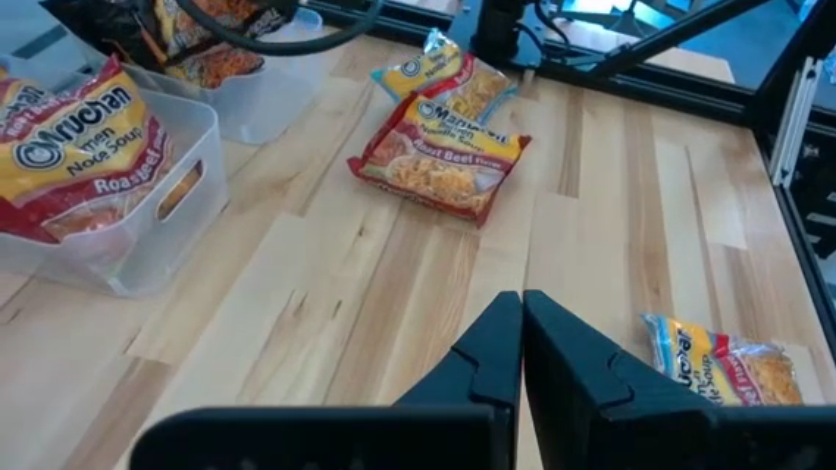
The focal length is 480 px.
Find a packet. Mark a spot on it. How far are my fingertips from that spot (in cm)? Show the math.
Where the fingertips would meet: at (518, 311), depth ~ 11.0 cm
Packet: at (736, 370), depth ~ 34.5 cm
Ahead = object depth - fingertip depth = 34.5 - 11.0 = 23.5 cm
Right of the fingertips ~ 18.2 cm
Down from the fingertips ~ 8.5 cm
Distance = sqrt(ahead**2 + right**2 + down**2) = sqrt(23.5**2 + 18.2**2 + 8.5**2) = 30.9 cm
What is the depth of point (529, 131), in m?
0.554
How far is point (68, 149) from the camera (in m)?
0.311
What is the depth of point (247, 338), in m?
0.337
